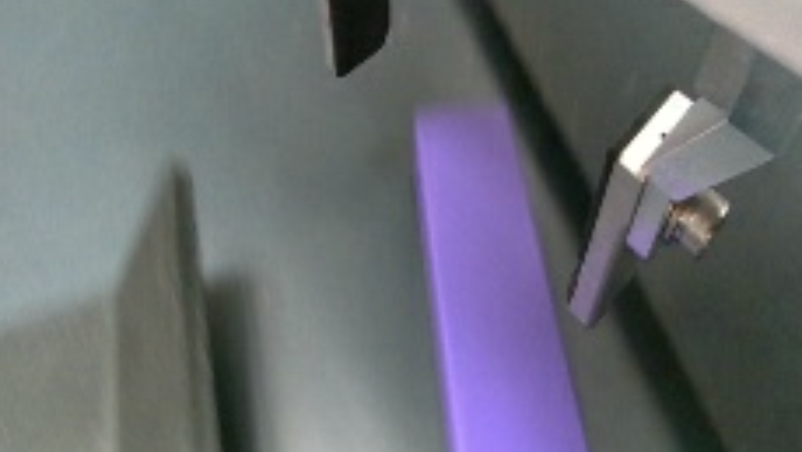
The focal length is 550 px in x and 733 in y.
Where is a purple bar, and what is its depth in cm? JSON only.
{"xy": [516, 443], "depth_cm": 13.0}
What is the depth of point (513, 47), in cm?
23.2
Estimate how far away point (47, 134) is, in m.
0.202
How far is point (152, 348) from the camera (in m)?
0.132
